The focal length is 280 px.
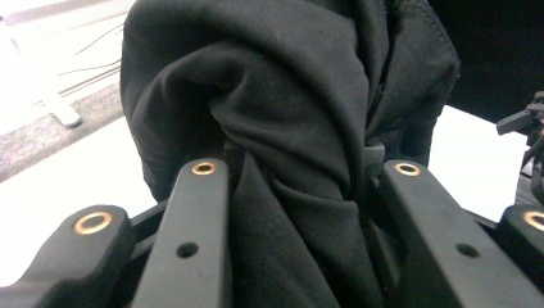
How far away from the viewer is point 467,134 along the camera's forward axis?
1.640ft

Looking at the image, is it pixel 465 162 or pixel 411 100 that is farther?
pixel 465 162

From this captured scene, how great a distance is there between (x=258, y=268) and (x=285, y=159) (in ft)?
0.096

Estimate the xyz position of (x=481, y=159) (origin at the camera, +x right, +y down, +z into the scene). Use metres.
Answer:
(0.351, 0.009, 0.462)

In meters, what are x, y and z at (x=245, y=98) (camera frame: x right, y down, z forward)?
(-0.007, -0.016, 0.079)

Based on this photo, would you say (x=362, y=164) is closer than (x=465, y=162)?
Yes

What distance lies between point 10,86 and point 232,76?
6.061 feet

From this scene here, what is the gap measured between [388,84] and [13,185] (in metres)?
0.496

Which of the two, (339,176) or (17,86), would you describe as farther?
(17,86)

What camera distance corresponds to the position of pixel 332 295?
0.071m

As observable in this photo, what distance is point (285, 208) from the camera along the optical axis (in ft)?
0.252

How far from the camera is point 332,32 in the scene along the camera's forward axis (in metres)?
0.082

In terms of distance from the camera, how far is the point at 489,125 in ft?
1.701

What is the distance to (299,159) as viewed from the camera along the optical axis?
79mm

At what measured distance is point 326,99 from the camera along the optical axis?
7.8 centimetres

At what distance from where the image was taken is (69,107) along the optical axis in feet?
4.638

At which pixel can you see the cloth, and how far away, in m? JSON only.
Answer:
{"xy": [270, 121], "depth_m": 0.080}

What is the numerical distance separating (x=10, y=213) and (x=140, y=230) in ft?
1.358
